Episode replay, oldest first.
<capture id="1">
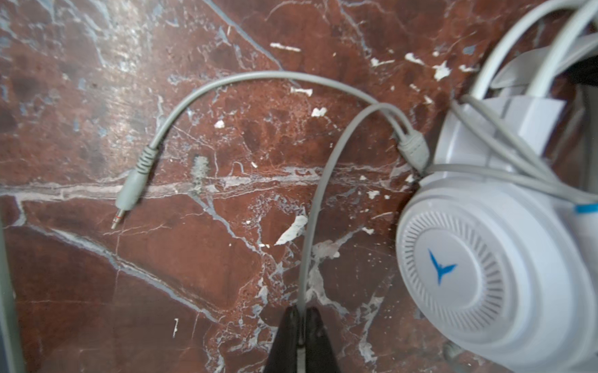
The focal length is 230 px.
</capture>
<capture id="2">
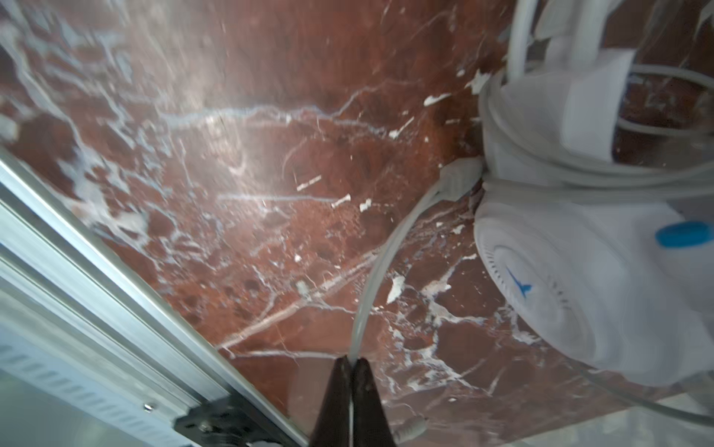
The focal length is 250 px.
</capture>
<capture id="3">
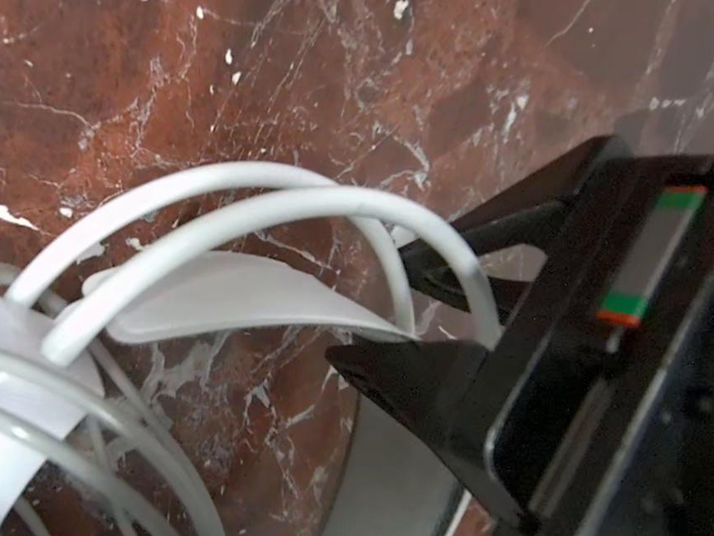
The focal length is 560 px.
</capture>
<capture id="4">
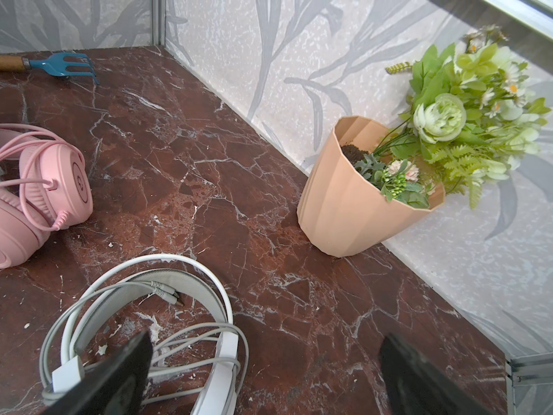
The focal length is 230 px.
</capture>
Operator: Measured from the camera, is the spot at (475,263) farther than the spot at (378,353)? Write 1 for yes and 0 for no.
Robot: 1
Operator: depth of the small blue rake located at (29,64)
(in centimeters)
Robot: About 43.0 cm.
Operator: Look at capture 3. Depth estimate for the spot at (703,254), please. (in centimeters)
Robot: Maybe 11.3 cm.
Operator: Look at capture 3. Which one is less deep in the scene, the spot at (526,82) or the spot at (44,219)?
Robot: The spot at (44,219) is the nearer one.
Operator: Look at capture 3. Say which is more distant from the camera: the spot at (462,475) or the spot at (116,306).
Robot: It's the spot at (462,475).
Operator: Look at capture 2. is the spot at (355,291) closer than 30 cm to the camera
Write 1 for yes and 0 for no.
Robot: 1
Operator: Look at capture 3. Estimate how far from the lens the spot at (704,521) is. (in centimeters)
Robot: The depth is 11.1 cm.
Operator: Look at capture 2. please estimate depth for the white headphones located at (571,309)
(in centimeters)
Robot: 9.8 cm, roughly.
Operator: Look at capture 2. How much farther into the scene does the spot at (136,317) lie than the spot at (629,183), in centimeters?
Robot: I'd say 9.3 cm.
